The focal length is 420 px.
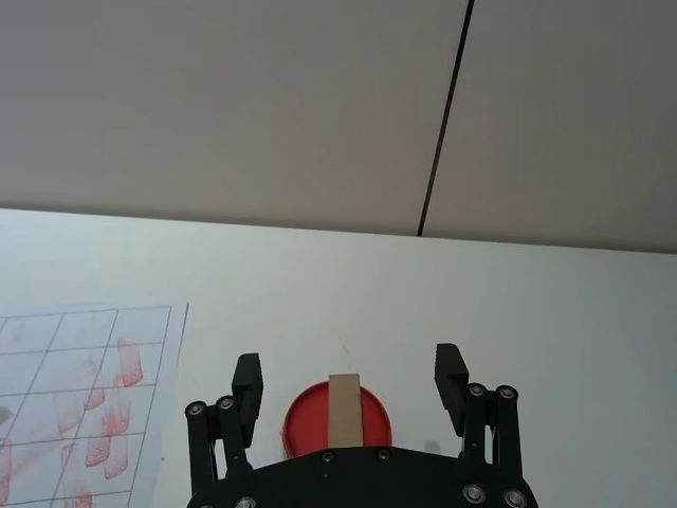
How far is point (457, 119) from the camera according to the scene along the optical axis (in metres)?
0.335

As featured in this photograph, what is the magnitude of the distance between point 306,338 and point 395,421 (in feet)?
0.296

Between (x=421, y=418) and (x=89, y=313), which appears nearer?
(x=421, y=418)

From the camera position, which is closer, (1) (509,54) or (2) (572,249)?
(1) (509,54)

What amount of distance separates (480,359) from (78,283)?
333mm

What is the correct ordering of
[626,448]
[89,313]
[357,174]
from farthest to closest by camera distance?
[357,174], [89,313], [626,448]

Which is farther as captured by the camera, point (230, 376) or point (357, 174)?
point (357, 174)

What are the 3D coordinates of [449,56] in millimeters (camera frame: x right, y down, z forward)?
(83, -144, 303)

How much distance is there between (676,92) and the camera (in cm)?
31.1

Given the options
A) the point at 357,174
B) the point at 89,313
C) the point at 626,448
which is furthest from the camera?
the point at 357,174

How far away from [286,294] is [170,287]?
97 millimetres

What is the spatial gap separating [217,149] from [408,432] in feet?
0.903

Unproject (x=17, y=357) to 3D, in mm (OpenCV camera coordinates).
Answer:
(-229, 74, 296)

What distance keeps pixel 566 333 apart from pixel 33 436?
15.48 inches

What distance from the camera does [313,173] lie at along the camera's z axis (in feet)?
1.236

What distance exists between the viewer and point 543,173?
0.364 metres

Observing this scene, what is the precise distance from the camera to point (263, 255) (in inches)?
14.99

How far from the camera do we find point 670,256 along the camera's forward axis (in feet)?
1.348

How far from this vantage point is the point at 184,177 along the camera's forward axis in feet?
1.272

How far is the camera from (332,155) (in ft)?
1.193

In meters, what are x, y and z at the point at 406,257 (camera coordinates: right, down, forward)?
(0.066, 0.003, 0.390)

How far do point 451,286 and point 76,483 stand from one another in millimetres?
302

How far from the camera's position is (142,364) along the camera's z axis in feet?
0.976
